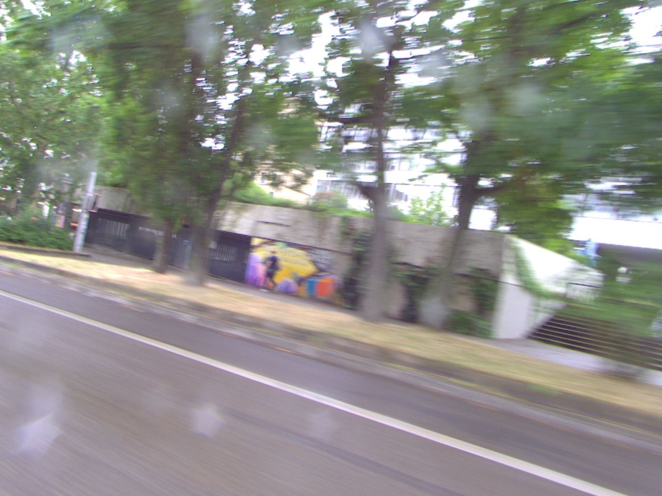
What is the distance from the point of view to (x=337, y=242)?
19.9 meters

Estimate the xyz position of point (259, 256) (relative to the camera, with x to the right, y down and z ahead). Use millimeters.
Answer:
(-3426, 380, 22445)

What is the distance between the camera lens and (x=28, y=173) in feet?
80.6

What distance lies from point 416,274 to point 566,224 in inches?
239

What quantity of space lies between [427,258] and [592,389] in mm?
10718

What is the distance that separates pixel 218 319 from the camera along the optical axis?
363 inches

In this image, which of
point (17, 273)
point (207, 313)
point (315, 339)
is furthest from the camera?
point (17, 273)

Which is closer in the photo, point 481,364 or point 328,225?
point 481,364

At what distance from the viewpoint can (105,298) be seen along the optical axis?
34.4 feet

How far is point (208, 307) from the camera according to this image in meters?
9.80

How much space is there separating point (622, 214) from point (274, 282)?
13.7 metres

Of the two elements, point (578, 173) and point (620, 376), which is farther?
point (578, 173)

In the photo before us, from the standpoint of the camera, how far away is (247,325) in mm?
8819

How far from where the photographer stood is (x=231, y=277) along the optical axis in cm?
2463

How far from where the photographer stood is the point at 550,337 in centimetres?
1701

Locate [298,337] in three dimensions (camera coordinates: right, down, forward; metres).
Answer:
(-0.61, 1.59, 8.63)

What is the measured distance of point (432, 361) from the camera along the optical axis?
295 inches

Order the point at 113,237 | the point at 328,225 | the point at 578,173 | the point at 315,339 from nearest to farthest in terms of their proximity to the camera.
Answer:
the point at 315,339 → the point at 578,173 → the point at 328,225 → the point at 113,237

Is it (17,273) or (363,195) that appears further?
(17,273)

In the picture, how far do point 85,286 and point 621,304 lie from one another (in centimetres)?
1119

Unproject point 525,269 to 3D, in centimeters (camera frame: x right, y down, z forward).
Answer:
(665, 71, 1654)

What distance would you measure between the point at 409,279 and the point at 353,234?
328cm

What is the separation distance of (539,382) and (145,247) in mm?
28799
